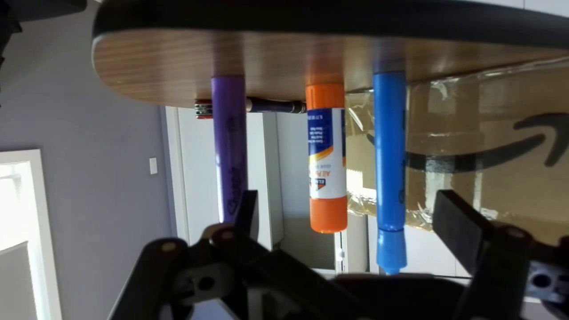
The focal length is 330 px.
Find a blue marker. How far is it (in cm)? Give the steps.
Location: (390, 151)
Edge pixels: (375, 166), (405, 166)
Apparent size = 405 - 375 = 30 px
True size ≈ 1.7 cm
Depth = focal length × true size / apparent size = 330 × 1.7 / 30 = 18.7 cm
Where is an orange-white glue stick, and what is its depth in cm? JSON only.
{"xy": [328, 155], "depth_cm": 22.2}
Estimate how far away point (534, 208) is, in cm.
17.1
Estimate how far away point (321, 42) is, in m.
0.117
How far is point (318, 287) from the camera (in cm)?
8.1
